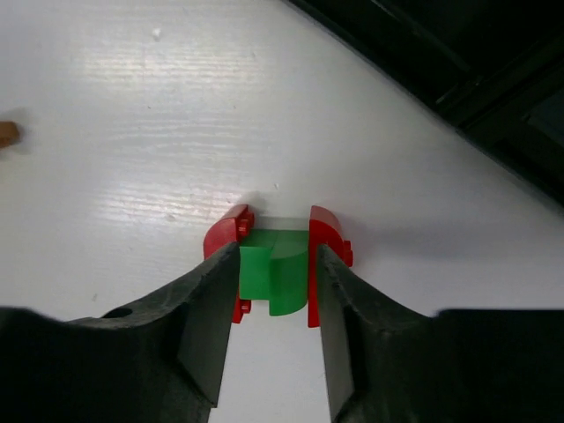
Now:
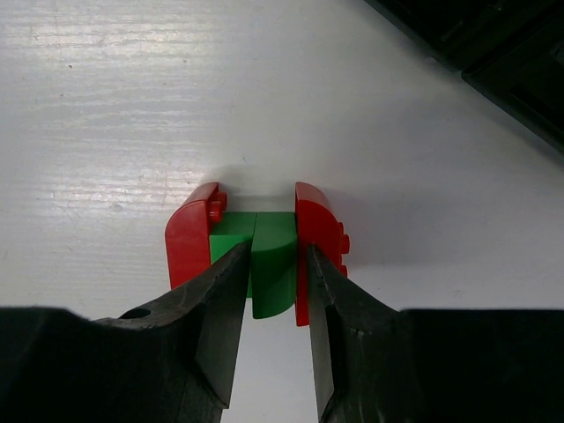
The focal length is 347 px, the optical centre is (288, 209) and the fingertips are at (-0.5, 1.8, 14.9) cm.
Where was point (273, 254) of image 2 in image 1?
[287, 262]
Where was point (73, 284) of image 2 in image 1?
[130, 278]
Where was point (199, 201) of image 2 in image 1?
[231, 218]
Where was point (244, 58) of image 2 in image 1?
[281, 107]
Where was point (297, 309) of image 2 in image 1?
[308, 311]
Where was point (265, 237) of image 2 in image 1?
[282, 249]
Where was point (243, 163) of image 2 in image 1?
[273, 189]
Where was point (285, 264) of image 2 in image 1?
[298, 271]
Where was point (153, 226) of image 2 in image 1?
[197, 236]
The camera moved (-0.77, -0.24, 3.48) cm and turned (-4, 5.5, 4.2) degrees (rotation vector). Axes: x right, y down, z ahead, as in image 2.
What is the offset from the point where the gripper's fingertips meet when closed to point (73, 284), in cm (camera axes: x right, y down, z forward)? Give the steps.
Match in image 1: (130, 278)
Lens distortion: small
Without the rotation = (130, 278) rotated by (4, -5.5, -4.2) degrees = (95, 269)
Parallax in x = 95 − 73 = 22 px
Pixels from centre = 95 − 288 = -193 px
Depth = (focal length × move right − pixels from centre × move ahead) ÷ parallax = (347 × (-0.77) − (-193) × 3.48) ÷ 22 = (-267.19 − (-671.64)) ÷ 22 = 404.45 ÷ 22 = 18.4 cm
Right of the camera ≈ -11.6 cm
Down from the camera ≈ 4.0 cm
Offset = (right, down, depth) − fingertips = (-11.6, 4.0, 18.4) − (-0.5, 1.8, 14.9) = (-11.1, 2.2, 3.5) cm
Is that point where the fingertips would close? no
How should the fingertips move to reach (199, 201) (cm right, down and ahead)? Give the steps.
Match in image 1: (231, 218)
Lens distortion: small
Without the rotation = (231, 218) rotated by (4, -5.5, -4.2) degrees = (196, 199)
Parallax in x = 196 − 199 = -3 px, too small to triangulate
Depth by eye ≈ 14.6 cm
Right of the camera = (x − centre x) × depth ÷ focal length = (199 − 288) × 14.6 ÷ 347 = -3.7 cm
Down from the camera = (y − centre y) × depth ÷ focal length = (201 − 209) × 14.6 ÷ 347 = -0.3 cm
Offset = (right, down, depth) − fingertips = (-3.7, -0.3, 14.6) − (-0.5, 1.8, 14.9) = (-3.2, -2.1, -0.3) cm
Is that point where the fingertips would close? maybe
